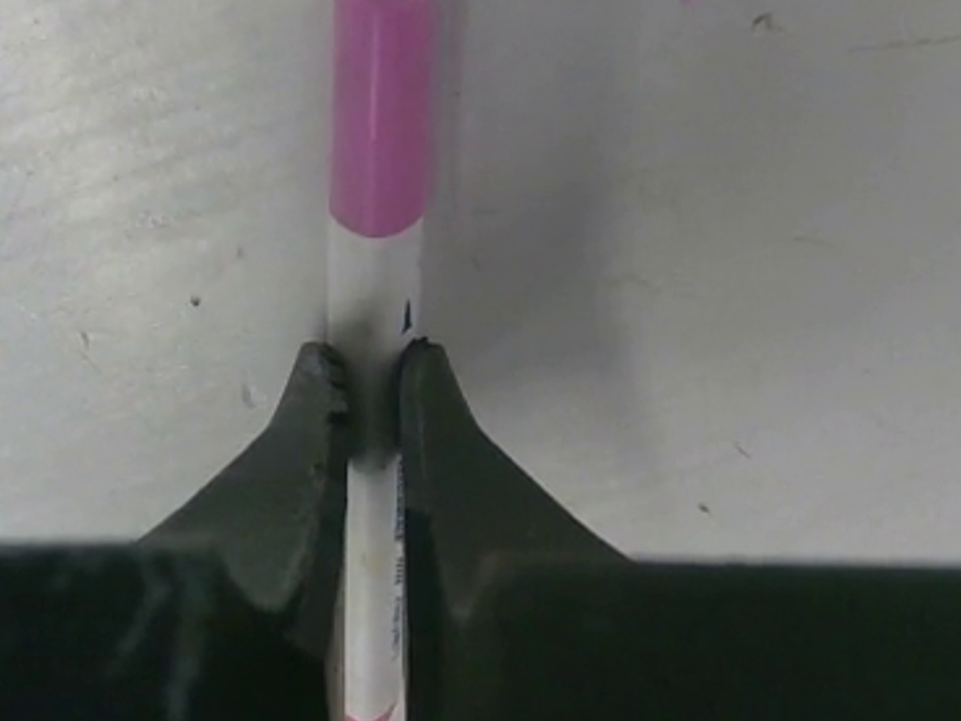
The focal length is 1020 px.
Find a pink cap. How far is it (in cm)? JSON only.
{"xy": [382, 22], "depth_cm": 12.3}
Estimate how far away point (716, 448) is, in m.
0.158
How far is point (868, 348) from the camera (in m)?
0.150
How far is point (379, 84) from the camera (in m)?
0.126
